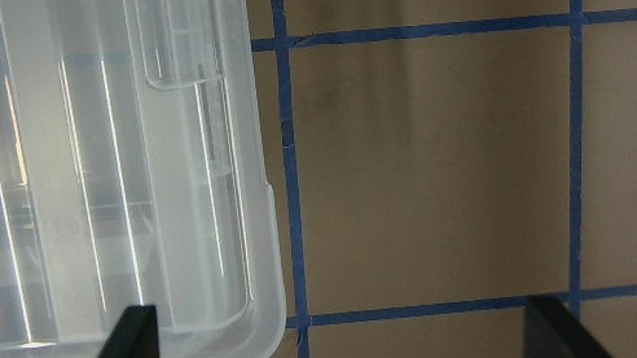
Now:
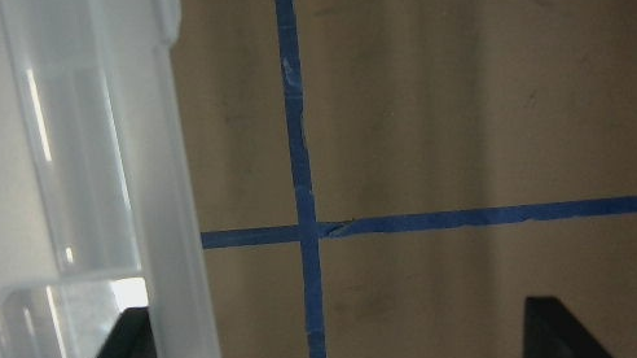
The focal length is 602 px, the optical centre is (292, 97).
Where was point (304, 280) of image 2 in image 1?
[278, 80]
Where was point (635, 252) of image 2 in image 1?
[506, 60]
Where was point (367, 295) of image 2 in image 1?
[322, 91]
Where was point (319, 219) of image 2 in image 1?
[289, 34]
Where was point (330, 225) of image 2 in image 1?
[297, 38]
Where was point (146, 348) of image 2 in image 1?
on the gripper
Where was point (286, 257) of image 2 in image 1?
[266, 62]
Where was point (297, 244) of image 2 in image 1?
[273, 52]
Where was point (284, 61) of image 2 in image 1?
out of view
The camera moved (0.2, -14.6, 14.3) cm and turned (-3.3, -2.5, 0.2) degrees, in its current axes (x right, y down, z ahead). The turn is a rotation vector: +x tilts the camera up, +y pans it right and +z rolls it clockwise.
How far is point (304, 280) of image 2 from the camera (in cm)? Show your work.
Same point in image 1: (278, 80)
Lens distortion: small
Without the rotation = (278, 80) rotated by (3.3, 2.5, -0.2) degrees = (304, 45)
Parallax in y = 45 - 280 = -235 px
Pixels from centre = 45 - 97 = -52 px
Depth = (focal length · move down - pixels from centre · move ahead) / parallax = (602 · (-14.6) - (-52) · 14.3) / (-235) = (-8789.2 - (-743.6)) / (-235) = -8045.6 / (-235) = 34.2 cm
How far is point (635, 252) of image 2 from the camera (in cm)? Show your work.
Same point in image 1: (506, 60)
Lens distortion: small
Without the rotation = (506, 60) rotated by (3.3, 2.5, -0.2) degrees = (537, 23)
Parallax in y = 23 - 252 = -229 px
Pixels from centre = 23 - 97 = -74 px
Depth = (focal length · move down - pixels from centre · move ahead) / parallax = (602 · (-14.6) - (-74) · 14.3) / (-229) = (-8789.2 - (-1058.2)) / (-229) = -7731 / (-229) = 33.8 cm
